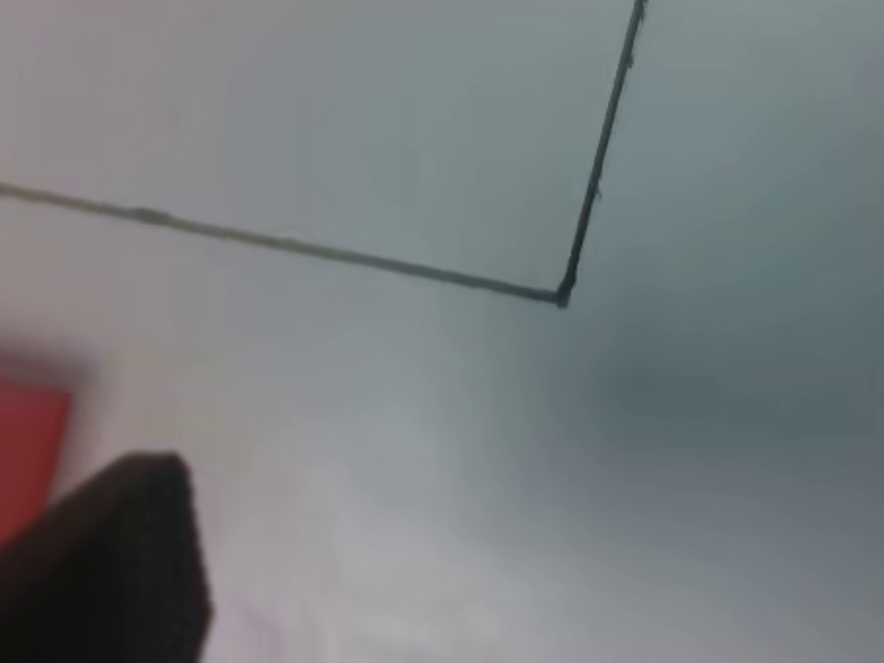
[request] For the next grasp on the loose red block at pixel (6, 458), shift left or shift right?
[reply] Left.
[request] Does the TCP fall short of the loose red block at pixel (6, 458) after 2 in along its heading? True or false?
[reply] true
